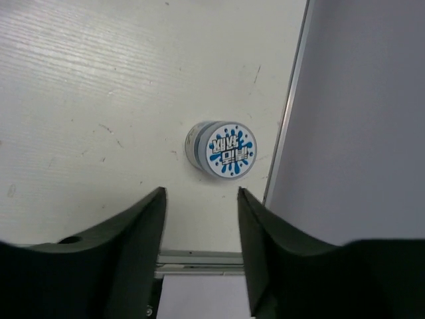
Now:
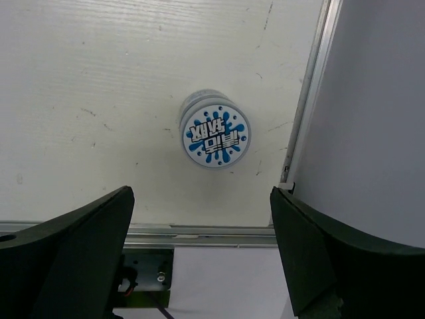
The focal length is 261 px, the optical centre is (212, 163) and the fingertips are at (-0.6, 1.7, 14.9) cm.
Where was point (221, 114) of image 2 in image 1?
[237, 132]
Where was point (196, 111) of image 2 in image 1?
[218, 128]
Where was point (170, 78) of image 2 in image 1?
[182, 107]
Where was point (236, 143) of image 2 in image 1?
[245, 158]
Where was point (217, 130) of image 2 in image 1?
[233, 145]
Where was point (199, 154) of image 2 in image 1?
[217, 164]
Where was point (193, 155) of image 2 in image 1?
[212, 165]
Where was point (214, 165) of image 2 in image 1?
[227, 175]
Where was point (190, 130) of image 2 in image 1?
[213, 142]
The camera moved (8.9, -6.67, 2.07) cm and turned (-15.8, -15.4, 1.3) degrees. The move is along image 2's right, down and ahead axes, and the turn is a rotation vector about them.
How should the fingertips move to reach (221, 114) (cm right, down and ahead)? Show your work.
Same point in image 1: (237, 132)
Lens distortion: small
With the camera's turn undone = (237, 132) rotated by (15.8, 15.4, -1.3) degrees = (315, 48)
Disparity in x = 315 − 221 = 94 px
Pixels from centre = 315 − 212 = 103 px
Depth = (focal length × move right − pixels from centre × move ahead) ÷ disparity = (261 × 8.9 − 103 × 2.07) ÷ 94 = (2322.9 − 213.21) ÷ 94 = 2109.69 ÷ 94 = 22.4 cm
Right of the camera = (x − centre x) × depth ÷ focal length = (221 − 212) × 22.4 ÷ 261 = 0.8 cm
Down from the camera = (y − centre y) × depth ÷ focal length = (114 − 163) × 22.4 ÷ 261 = -4.2 cm
From the fingertips = (right, down, depth) − fingertips = (0.8, -4.2, 22.4) − (-0.6, 1.7, 14.9) = (1.4, -5.9, 7.5) cm
Between the fingers? no
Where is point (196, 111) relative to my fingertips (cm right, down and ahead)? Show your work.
Same point in image 1: (218, 128)
Lens distortion: small
With the camera's turn undone = (218, 128) rotated by (15.8, 15.4, -1.3) degrees = (293, 45)
Disparity in x = 293 − 196 = 97 px
Pixels from centre = 293 − 212 = 81 px
Depth = (focal length × move right − pixels from centre × move ahead) ÷ disparity = (261 × 8.9 − 81 × 2.07) ÷ 97 = (2322.9 − 167.67) ÷ 97 = 2155.23 ÷ 97 = 22.2 cm
Right of the camera = (x − centre x) × depth ÷ focal length = (196 − 212) × 22.2 ÷ 261 = -1.4 cm
Down from the camera = (y − centre y) × depth ÷ focal length = (111 − 163) × 22.2 ÷ 261 = -4.4 cm
From the fingertips = (right, down, depth) − fingertips = (-1.4, -4.4, 22.2) − (-0.6, 1.7, 14.9) = (-0.8, -6.1, 7.3) cm
Between the fingers? no
